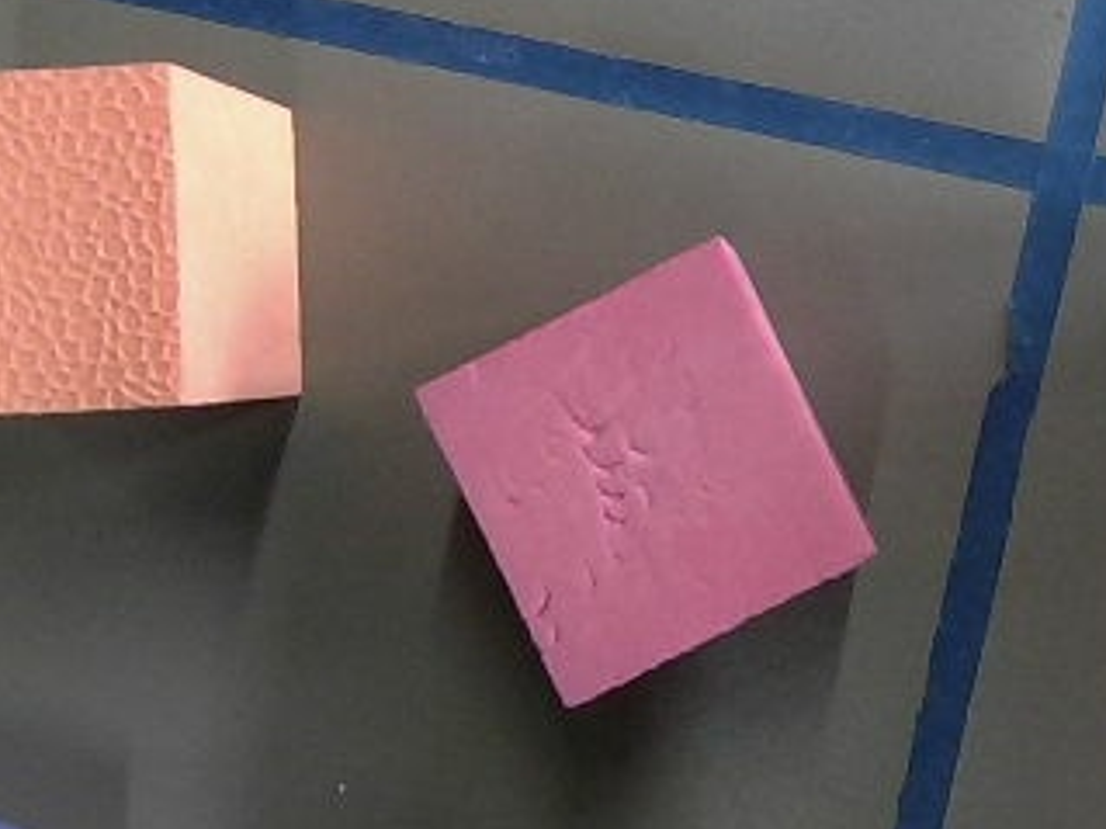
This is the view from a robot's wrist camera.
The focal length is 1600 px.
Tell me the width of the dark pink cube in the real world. 6.0 centimeters
